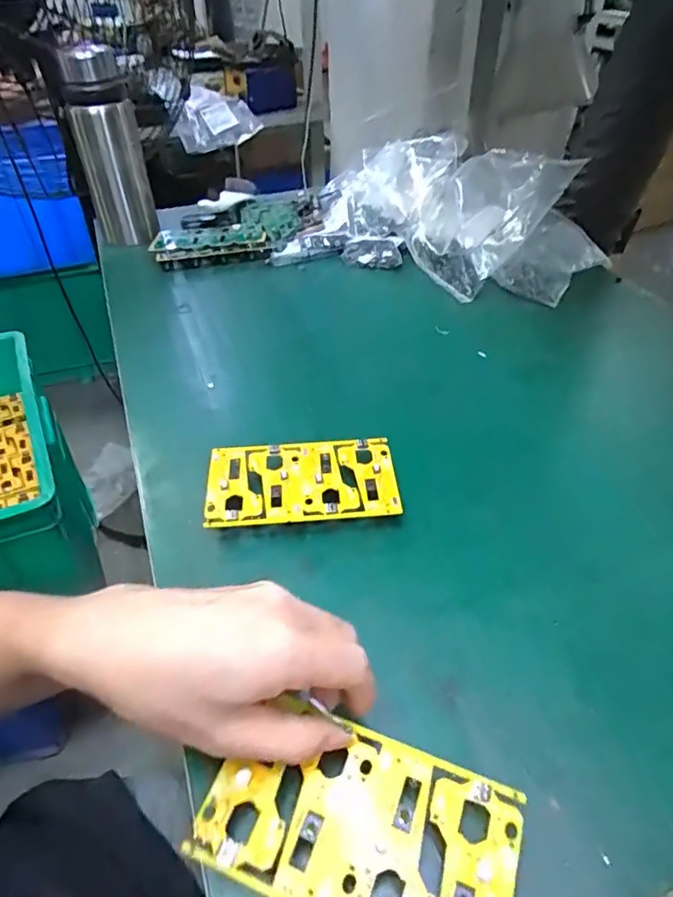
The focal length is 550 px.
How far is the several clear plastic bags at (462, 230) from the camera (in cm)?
71.7
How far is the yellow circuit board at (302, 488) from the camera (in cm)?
41.8
